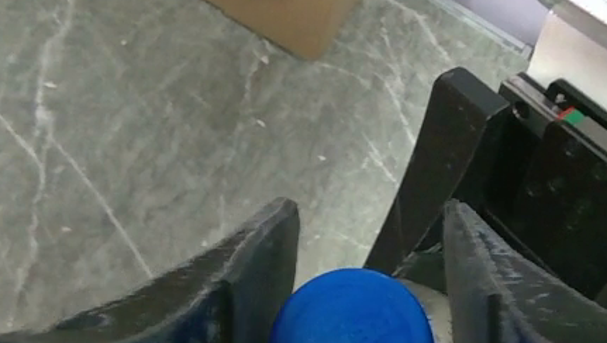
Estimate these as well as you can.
<question>Work out whether the spot at x=131, y=117 or the spot at x=197, y=290 is the more distant one.</question>
<answer>the spot at x=131, y=117</answer>
<question>Quick one: depth of the spot at x=276, y=97? Roughly is fine.</question>
<answer>24 in</answer>
<question>How far apart are the spot at x=276, y=97 and the spot at x=131, y=117 in real space, point to point? Roughly is fine.</question>
<answer>5 in</answer>
<question>I wonder if the spot at x=65, y=189 is further away from the camera than the spot at x=572, y=115. (yes/no)</question>
<answer>yes</answer>
<question>Who's closer to the camera, the spot at x=237, y=309 or the spot at x=340, y=293?</question>
<answer>the spot at x=237, y=309</answer>
